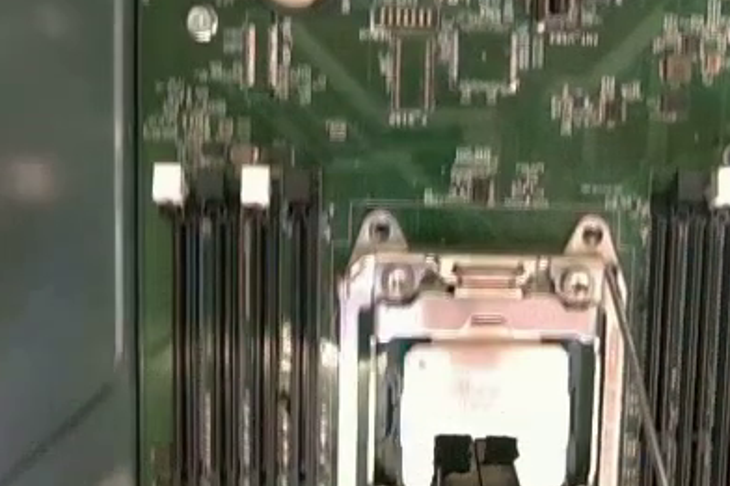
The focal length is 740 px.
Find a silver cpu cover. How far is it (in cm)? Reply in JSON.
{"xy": [481, 345], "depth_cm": 18.9}
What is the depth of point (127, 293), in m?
0.19
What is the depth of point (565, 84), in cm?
19.3
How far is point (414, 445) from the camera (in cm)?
19.0
